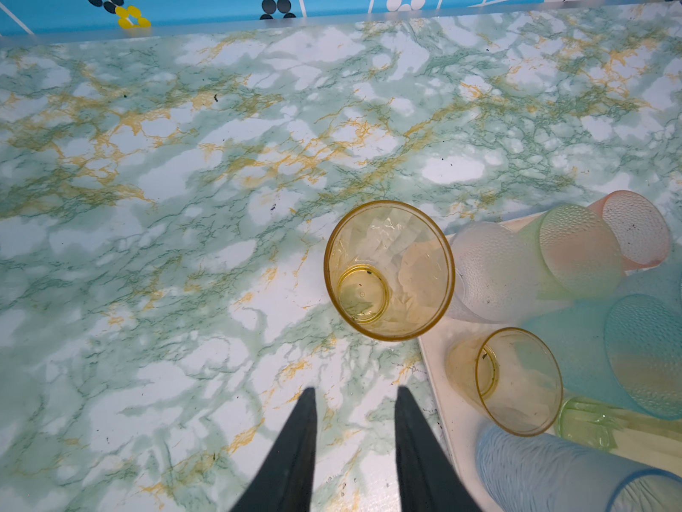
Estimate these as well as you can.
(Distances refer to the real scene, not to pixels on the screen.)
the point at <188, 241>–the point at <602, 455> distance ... 0.38 m
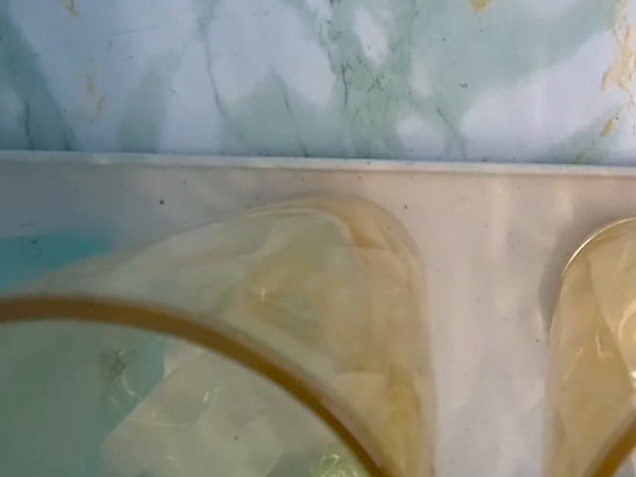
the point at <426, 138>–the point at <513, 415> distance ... 0.09 m
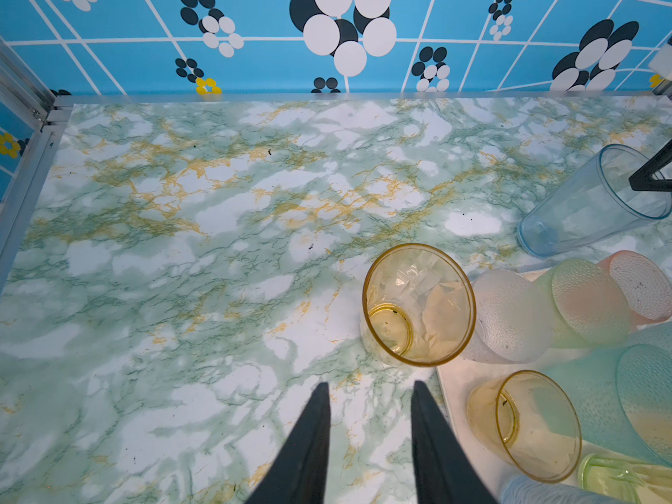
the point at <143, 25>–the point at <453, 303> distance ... 0.52 m
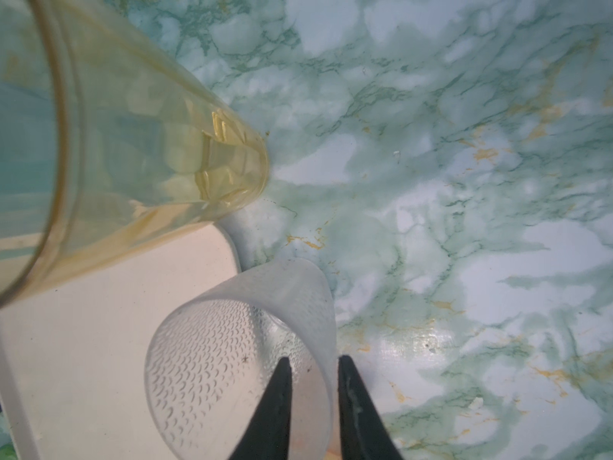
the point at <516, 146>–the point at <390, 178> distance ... 0.07 m
